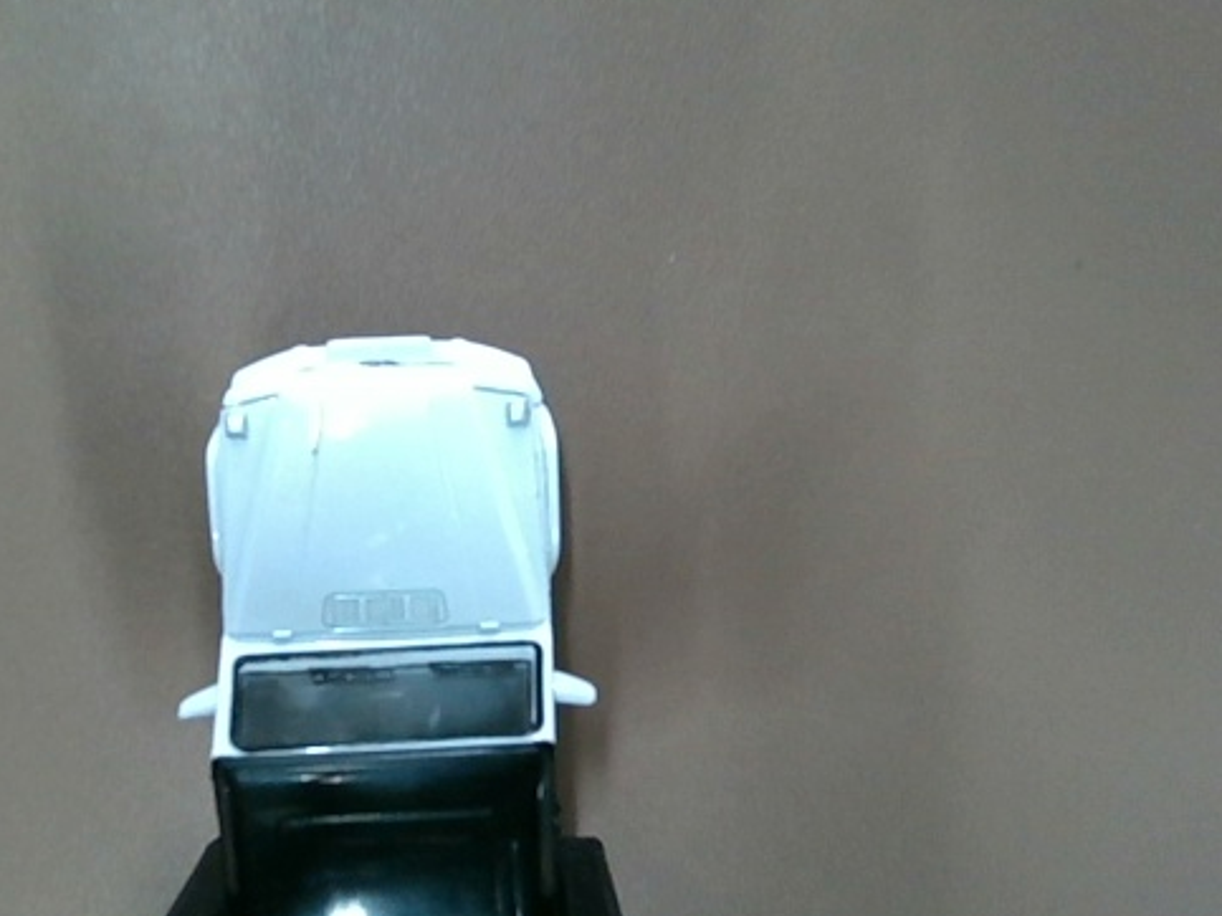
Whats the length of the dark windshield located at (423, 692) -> I'd say 0.039 metres.
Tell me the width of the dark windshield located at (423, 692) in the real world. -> The dark windshield located at (423, 692): about 0.012 metres.
